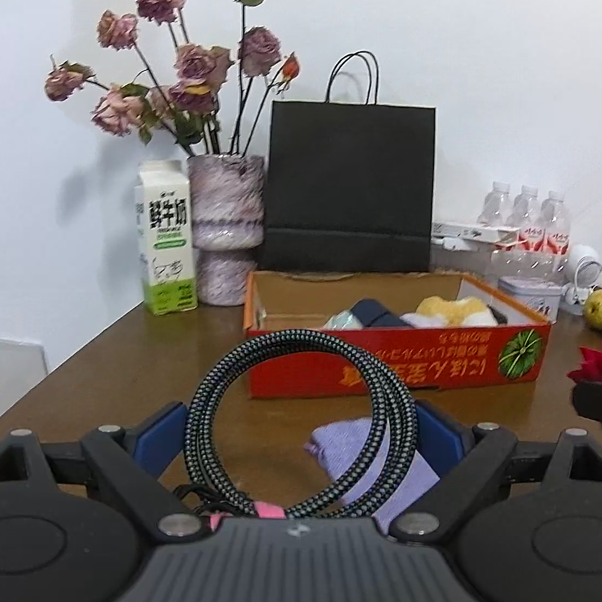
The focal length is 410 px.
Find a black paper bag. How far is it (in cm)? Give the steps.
Location: (351, 171)
Endpoints: (265, 183), (432, 192)
Size in pixels = √((432 − 265)² + (192 − 183)²) = 167 px
True size ≈ 24.9 cm
Depth = focal length × true size / size in pixels = 410 × 24.9 / 167 = 61.1 cm
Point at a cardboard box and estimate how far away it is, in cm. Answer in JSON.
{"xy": [454, 357], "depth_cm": 37.7}
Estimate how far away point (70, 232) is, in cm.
74.3
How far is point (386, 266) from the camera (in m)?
0.61
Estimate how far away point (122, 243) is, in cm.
74.3
